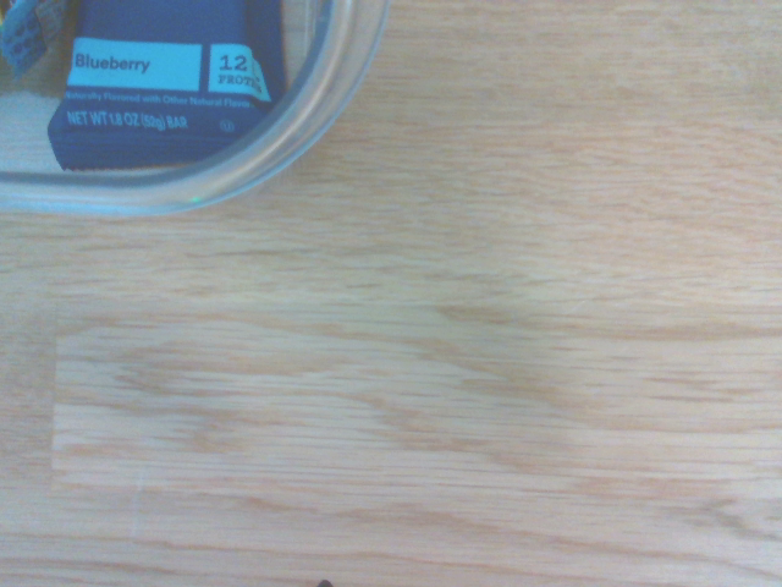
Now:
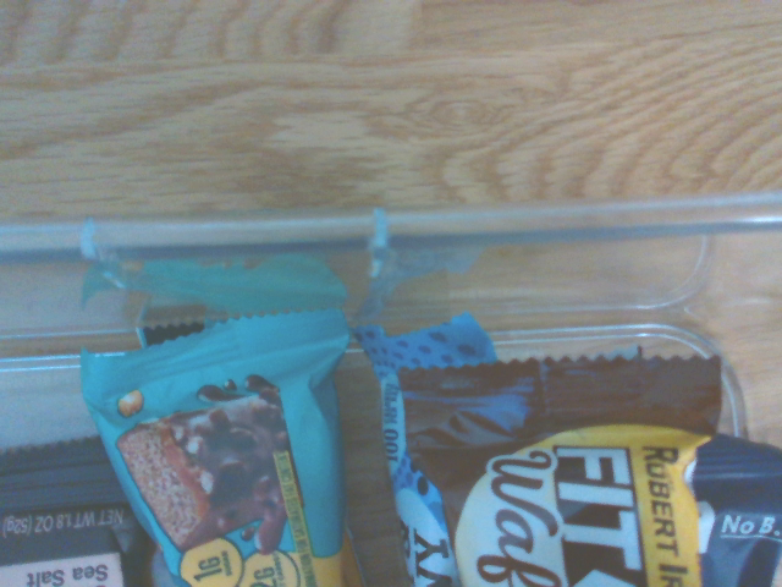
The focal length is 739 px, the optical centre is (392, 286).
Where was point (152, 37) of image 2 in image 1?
out of view
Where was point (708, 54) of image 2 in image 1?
out of view
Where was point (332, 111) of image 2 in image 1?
out of view
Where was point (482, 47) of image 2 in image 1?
out of view
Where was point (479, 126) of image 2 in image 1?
out of view
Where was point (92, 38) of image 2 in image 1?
out of view
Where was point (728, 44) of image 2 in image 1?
out of view
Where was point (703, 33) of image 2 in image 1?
out of view
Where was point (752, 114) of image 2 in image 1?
out of view
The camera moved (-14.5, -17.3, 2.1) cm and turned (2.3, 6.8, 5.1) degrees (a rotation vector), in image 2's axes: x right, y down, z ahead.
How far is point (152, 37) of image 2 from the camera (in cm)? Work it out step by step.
In image 1: out of view, so can't triangulate
Estimated depth ≈ 17.9 cm
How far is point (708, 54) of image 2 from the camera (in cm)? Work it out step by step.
In image 1: out of view, so can't triangulate
Estimated depth ≈ 19.4 cm
